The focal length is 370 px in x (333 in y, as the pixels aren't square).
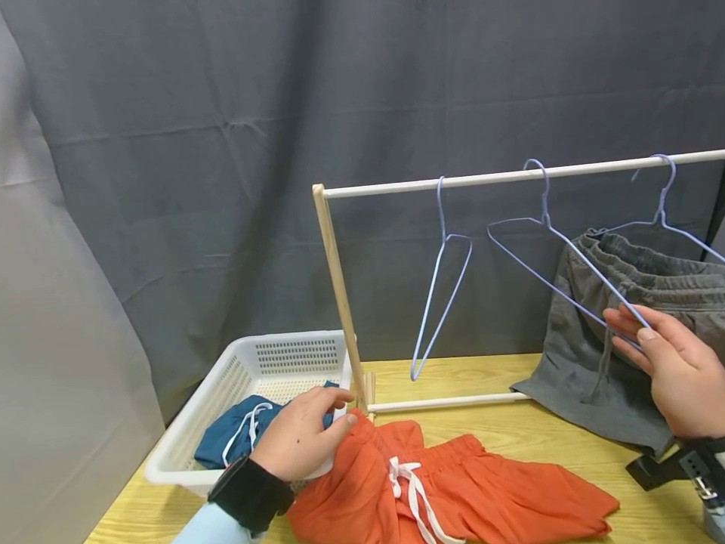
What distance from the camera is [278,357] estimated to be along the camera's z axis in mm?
811

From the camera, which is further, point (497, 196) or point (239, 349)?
point (239, 349)

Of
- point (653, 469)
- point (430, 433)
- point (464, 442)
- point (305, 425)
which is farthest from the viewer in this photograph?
point (430, 433)

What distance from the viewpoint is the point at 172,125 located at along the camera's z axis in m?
0.621

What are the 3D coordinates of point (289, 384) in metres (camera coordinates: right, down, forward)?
(-0.156, 0.270, 0.810)

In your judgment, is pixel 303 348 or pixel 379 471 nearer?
pixel 379 471

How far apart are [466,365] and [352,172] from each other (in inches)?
19.33

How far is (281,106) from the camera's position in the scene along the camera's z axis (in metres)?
0.624

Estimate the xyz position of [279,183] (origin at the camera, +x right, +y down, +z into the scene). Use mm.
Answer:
(-151, -179, 686)

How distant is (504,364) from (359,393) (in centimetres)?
32.6

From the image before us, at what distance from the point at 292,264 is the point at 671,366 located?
61.5 cm

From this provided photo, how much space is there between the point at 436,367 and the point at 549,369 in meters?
0.222

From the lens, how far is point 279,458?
0.388m

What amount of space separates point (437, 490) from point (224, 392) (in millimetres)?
422

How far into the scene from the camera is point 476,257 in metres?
0.716

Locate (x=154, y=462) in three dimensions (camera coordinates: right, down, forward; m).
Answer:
(-0.292, 0.299, 0.540)

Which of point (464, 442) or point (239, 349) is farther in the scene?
point (239, 349)

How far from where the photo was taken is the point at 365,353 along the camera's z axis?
77.8cm

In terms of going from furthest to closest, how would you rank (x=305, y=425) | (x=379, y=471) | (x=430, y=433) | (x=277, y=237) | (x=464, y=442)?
(x=277, y=237) > (x=430, y=433) > (x=464, y=442) > (x=379, y=471) > (x=305, y=425)

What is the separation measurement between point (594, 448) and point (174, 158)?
0.845 m

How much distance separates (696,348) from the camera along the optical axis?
31.8cm

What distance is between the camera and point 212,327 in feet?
2.565

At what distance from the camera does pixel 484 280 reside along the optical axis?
2.401ft
